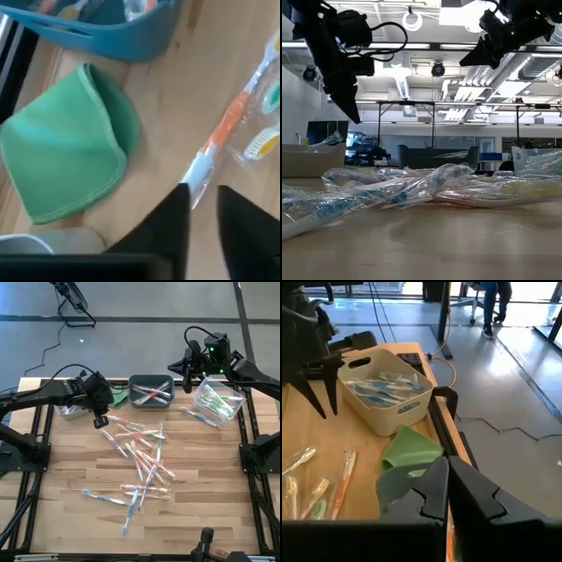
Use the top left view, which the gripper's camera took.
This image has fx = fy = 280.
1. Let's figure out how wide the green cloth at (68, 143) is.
Width-wise, the green cloth at (68, 143) comes in at 11.6 cm.
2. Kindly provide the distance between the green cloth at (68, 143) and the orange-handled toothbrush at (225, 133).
Straight-line distance, the green cloth at (68, 143) to the orange-handled toothbrush at (225, 133): 12.6 cm.
